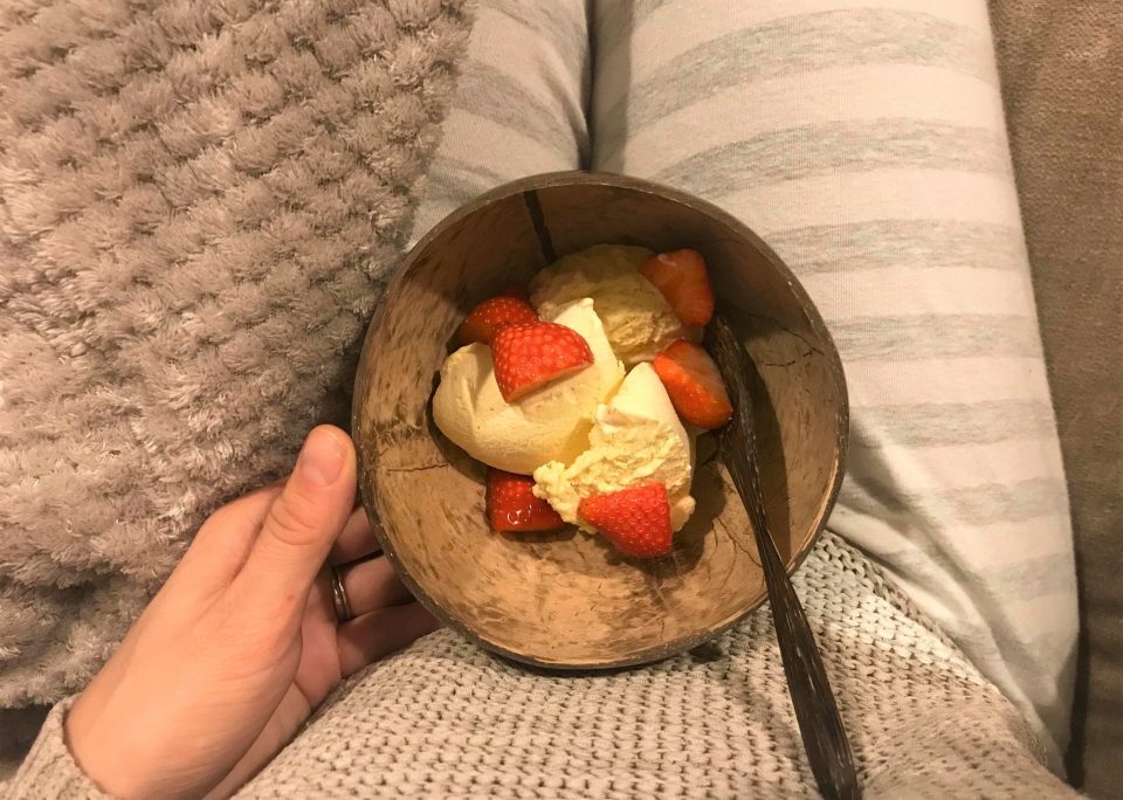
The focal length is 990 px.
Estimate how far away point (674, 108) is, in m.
0.329
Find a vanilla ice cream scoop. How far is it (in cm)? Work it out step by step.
Pixel: (531, 413)
Edges: (445, 434), (622, 366)
Size in the image = √((622 - 445)² + (434 - 366)²) = 190 px
Actual size ≈ 5.5 cm
Depth = focal length × actual size / size in the image = 990 × 5.5 / 190 = 28.7 cm
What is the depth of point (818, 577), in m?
0.310
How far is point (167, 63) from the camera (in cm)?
24.1
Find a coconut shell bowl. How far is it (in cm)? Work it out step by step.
Pixel: (577, 565)
Edges: (549, 667), (633, 179)
Size in the image = √((633 - 549)² + (667 - 179)²) = 495 px
Actual size ≈ 13.9 cm
Depth = focal length × actual size / size in the image = 990 × 13.9 / 495 = 27.8 cm
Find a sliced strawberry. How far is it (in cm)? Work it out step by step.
Pixel: (536, 357)
Edges: (495, 369), (586, 342)
Size in the image = √((586 - 495)² + (369 - 342)²) = 95 px
Actual size ≈ 2.6 cm
Depth = focal length × actual size / size in the image = 990 × 2.6 / 95 = 27.1 cm
